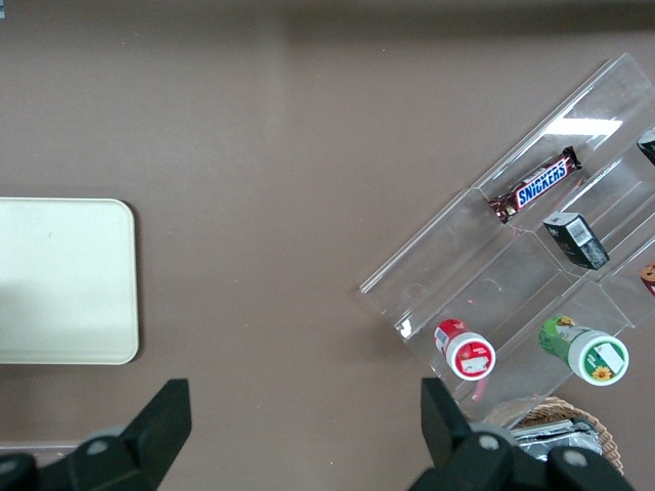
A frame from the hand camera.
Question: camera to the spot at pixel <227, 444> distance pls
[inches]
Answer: 25.4 inches

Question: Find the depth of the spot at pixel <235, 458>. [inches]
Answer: 25.5 inches

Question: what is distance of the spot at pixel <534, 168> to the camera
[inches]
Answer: 23.5 inches

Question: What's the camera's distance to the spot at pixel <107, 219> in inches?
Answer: 23.9 inches

